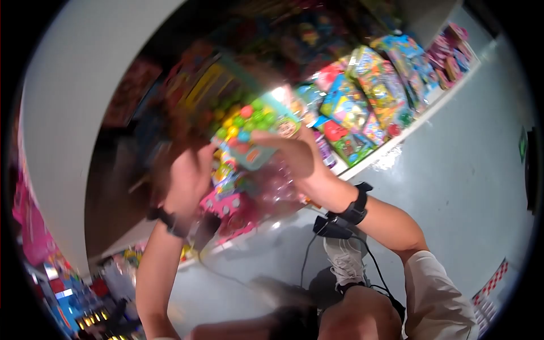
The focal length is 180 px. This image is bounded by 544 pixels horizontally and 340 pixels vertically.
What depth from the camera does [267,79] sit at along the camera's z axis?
23.6 cm

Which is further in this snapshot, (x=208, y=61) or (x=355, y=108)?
(x=355, y=108)

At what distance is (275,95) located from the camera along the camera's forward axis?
0.784 feet

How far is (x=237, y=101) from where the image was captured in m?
0.220

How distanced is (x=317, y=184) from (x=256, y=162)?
10.6cm

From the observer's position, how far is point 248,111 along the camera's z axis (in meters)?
0.227

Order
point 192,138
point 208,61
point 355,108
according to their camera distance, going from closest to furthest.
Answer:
1. point 208,61
2. point 192,138
3. point 355,108

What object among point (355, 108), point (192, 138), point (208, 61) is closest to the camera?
point (208, 61)

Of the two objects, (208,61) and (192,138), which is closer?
(208,61)

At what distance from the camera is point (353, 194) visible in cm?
23.2

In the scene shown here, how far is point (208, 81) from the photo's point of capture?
213mm

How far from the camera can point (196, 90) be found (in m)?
0.219

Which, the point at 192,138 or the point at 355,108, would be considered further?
the point at 355,108

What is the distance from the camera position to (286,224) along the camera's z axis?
0.540 m

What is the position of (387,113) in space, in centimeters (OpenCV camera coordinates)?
(24.8, -12.4, 30.6)

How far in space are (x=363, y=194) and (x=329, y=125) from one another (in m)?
0.169

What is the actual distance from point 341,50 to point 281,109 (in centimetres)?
21.8

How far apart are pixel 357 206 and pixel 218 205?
1.248ft

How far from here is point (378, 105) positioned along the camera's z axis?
295 millimetres

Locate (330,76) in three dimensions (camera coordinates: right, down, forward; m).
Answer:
(0.117, -0.196, 0.313)

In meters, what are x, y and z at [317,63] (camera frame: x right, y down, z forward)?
(0.088, -0.218, 0.299)

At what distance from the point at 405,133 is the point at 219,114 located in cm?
40.1

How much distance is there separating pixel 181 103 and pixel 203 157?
95 mm
